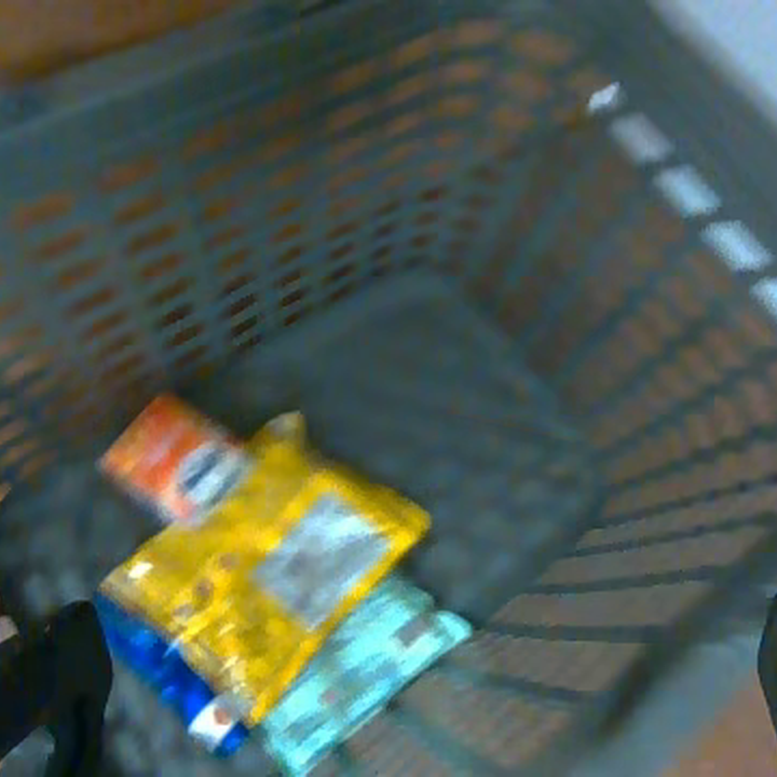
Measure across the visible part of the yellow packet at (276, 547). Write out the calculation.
Actual span ≈ 13.9 cm
Edges: (182, 651), (346, 471)
Apparent span = √((346 - 182)² + (651 - 471)²) = 244 px
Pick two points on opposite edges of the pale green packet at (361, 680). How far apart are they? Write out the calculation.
Actual span ≈ 4.7 cm
Edges: (328, 641), (384, 707)
Apparent span = √((384 - 328)² + (707 - 641)²) = 87 px
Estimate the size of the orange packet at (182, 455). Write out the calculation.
Actual span ≈ 6.0 cm
Edges: (142, 502), (211, 422)
Apparent span = √((211 - 142)² + (502 - 422)²) = 106 px
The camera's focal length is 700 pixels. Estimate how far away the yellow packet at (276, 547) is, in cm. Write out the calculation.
Depth = focal length × actual span / apparent span = 700 × 13.9 / 244 = 39.9 cm
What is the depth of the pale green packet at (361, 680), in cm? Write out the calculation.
Depth = focal length × actual span / apparent span = 700 × 4.7 / 87 = 37.8 cm
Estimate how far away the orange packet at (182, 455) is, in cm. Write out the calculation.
Depth = focal length × actual span / apparent span = 700 × 6.0 / 106 = 39.6 cm
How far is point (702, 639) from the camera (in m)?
0.23
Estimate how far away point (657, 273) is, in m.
0.38
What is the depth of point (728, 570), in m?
0.26
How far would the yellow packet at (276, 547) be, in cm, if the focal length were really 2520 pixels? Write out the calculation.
Depth = focal length × actual span / apparent span = 2520 × 13.9 / 244 = 143.6 cm
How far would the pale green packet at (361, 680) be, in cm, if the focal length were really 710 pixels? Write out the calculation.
Depth = focal length × actual span / apparent span = 710 × 4.7 / 87 = 38.4 cm
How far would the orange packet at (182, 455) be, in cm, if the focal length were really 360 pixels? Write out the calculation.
Depth = focal length × actual span / apparent span = 360 × 6.0 / 106 = 20.4 cm
